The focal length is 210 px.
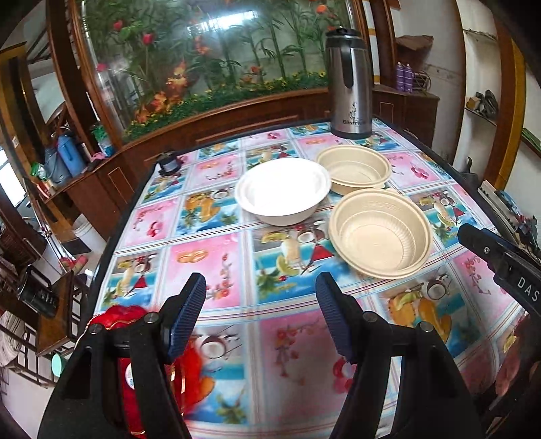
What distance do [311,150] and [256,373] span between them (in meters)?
0.477

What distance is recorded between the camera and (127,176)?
1.300m

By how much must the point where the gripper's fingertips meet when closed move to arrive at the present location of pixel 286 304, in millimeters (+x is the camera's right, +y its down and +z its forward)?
(32, 66, 106)

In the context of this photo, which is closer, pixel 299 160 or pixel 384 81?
pixel 299 160

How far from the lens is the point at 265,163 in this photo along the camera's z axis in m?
0.371

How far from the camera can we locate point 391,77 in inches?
40.45

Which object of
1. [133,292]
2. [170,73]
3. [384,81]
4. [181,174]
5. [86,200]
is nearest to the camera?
[133,292]

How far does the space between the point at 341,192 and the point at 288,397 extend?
312 mm

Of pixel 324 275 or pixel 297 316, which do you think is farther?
pixel 297 316

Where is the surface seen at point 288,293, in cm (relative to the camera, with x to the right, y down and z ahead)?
(3.5, 9.0, 24.6)

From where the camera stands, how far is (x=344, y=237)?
285 millimetres

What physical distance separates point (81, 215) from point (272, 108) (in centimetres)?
191.0

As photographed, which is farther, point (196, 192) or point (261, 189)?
point (196, 192)

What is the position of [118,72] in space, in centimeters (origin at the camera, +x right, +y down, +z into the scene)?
(-92.9, -97.9, 85.9)

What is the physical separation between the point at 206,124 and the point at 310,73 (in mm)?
769

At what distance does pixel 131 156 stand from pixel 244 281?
140.7cm

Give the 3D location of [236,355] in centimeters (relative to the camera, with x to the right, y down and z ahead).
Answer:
(-2.7, 15.2, 20.1)

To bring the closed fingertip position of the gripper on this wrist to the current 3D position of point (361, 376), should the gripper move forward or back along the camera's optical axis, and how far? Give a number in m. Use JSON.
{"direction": "back", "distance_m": 0.085}

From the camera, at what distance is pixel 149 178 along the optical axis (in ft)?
1.923

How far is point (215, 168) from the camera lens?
0.518m

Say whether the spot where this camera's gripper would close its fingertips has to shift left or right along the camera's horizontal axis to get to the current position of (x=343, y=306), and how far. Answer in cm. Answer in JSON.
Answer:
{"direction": "right", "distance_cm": 3.7}

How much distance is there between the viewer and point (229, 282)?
276mm

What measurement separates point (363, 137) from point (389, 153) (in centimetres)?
9.8

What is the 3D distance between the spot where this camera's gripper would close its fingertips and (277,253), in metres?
0.166

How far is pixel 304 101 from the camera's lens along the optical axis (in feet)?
3.754

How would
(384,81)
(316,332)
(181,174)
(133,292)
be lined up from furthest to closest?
(384,81), (181,174), (133,292), (316,332)

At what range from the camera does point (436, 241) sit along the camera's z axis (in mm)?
235
